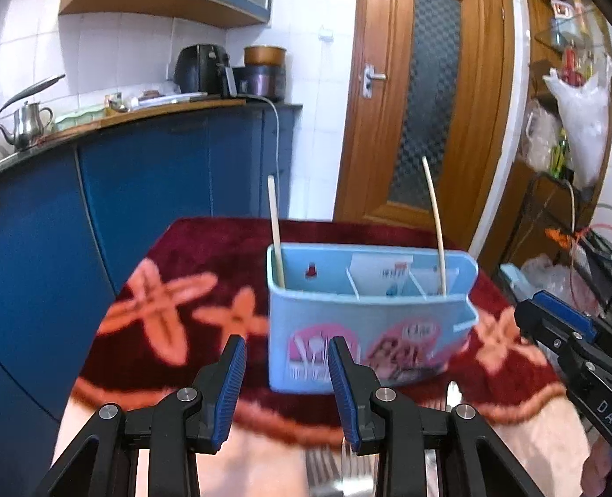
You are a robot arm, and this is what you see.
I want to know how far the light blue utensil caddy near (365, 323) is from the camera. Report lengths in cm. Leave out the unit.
17.3
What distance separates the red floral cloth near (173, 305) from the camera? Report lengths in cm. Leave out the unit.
28.2
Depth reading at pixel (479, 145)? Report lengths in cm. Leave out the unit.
114.6
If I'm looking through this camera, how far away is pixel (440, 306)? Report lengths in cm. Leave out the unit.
17.4
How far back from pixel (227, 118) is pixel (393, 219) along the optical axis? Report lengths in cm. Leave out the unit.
61.2
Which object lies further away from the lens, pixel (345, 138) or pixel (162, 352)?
pixel (345, 138)
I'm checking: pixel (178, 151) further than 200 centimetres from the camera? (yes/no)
no
